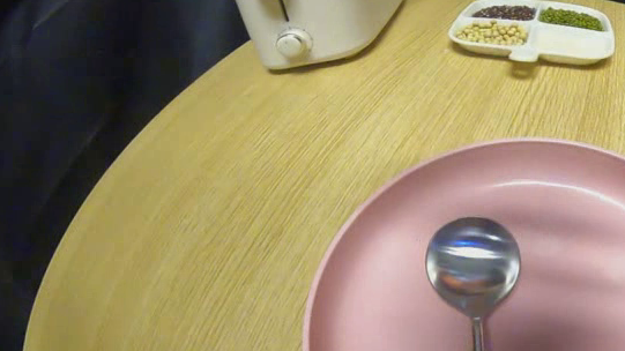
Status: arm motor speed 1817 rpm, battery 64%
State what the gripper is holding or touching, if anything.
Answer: Nothing visible
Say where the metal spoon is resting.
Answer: The metal spoon is on the pink plate.
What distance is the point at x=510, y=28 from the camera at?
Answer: I'd say 32.3 cm.
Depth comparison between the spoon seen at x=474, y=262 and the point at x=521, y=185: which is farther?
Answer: The point at x=521, y=185, it's more distant.
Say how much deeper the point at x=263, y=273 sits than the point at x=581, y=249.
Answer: 7.7 cm more distance.
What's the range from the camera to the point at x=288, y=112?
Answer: Looks like 33.7 cm.
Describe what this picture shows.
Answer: A round wooden table holds a pink plate with a metal spoon, a white appliance with a knob, and a white divided tray of beans or grains, with dark fabric beside the table.
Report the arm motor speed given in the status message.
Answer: 1817 rpm
